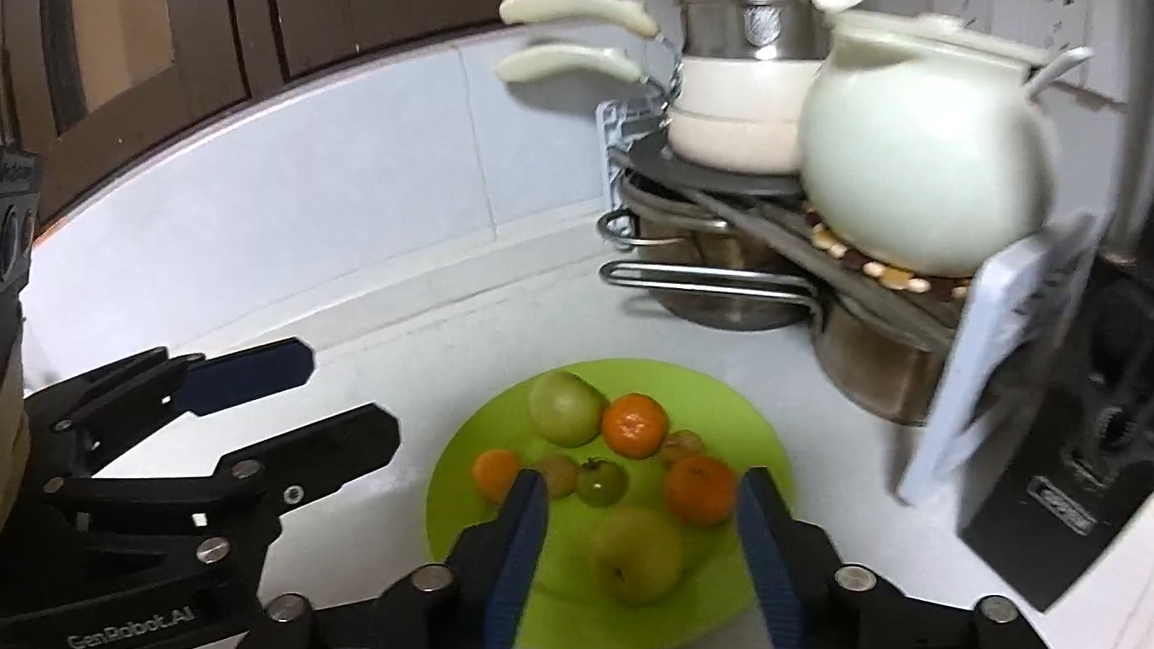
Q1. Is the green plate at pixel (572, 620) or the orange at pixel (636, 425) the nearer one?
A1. The green plate

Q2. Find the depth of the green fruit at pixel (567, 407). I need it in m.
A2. 0.314 metres

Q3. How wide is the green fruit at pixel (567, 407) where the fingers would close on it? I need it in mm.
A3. 50 millimetres

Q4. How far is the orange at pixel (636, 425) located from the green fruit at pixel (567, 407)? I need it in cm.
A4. 4.4 centimetres

